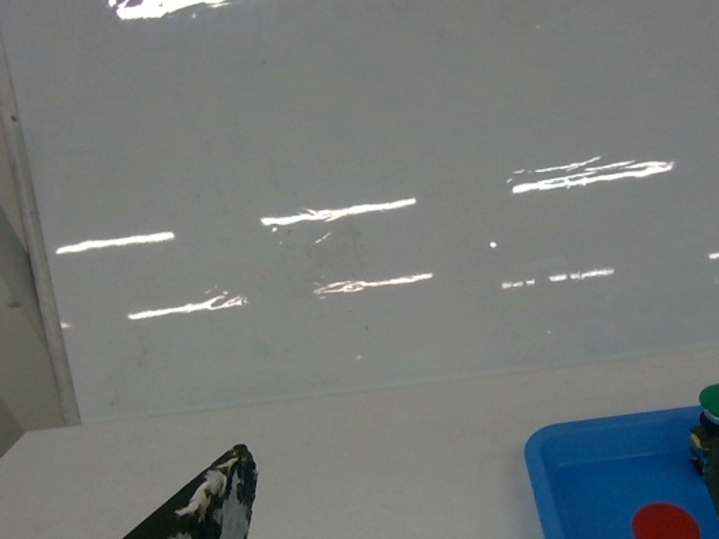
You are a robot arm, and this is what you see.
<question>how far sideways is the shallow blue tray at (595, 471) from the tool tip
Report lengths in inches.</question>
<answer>From here, 5 inches to the right.</answer>
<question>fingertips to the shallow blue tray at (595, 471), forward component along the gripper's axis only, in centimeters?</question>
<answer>Looks like 27 centimeters.</answer>
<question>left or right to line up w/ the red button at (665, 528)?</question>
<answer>Should be right.</answer>
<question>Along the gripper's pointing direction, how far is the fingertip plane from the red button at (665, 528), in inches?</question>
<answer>6 inches along the approach axis.</answer>
